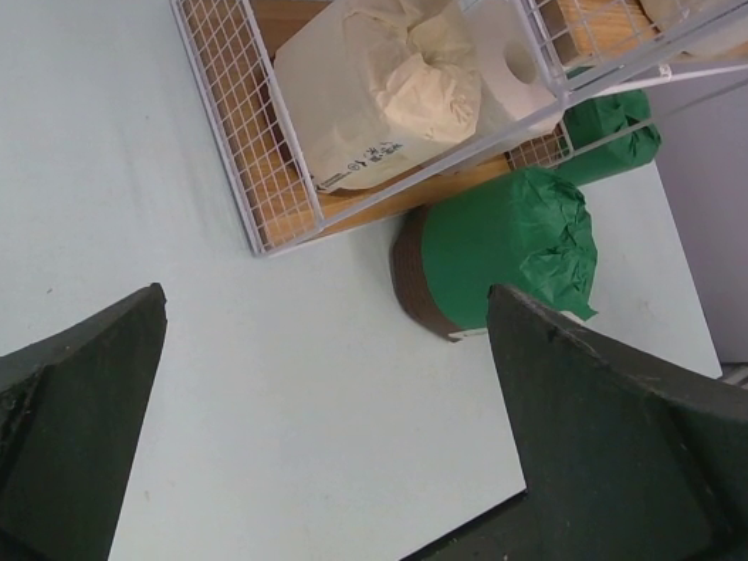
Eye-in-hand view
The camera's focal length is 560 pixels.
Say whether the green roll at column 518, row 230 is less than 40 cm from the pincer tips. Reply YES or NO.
YES.
